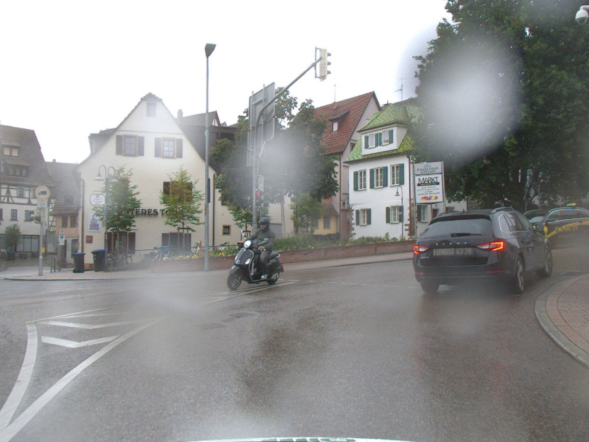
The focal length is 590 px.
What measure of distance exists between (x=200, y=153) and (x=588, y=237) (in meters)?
25.3

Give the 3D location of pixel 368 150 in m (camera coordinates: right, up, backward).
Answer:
(6.54, 5.92, -52.79)

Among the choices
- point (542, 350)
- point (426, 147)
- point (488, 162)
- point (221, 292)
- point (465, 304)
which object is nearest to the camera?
point (542, 350)

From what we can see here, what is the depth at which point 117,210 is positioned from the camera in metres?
35.8

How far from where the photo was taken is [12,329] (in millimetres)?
8569

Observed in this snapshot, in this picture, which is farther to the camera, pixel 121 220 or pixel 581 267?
pixel 121 220

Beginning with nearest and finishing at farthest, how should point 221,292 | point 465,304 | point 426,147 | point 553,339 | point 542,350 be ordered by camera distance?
1. point 542,350
2. point 553,339
3. point 465,304
4. point 221,292
5. point 426,147

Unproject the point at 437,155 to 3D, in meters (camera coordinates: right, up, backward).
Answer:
(7.76, 3.39, -32.48)

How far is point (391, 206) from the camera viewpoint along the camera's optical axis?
50297 mm

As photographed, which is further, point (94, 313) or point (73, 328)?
point (94, 313)

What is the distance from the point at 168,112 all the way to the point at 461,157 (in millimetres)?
19468

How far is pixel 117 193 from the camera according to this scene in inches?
1392

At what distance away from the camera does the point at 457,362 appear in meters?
9.85

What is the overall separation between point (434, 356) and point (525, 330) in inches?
112

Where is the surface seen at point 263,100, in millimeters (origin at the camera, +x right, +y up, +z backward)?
(-1125, 4181, -21509)

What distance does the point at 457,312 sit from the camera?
9499 mm

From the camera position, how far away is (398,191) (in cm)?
4804

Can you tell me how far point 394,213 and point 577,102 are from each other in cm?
2287

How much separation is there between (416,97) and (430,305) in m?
27.2

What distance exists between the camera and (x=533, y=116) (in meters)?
33.1

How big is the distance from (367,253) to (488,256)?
15402mm

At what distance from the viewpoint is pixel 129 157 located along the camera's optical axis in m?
39.1

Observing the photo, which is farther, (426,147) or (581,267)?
(426,147)
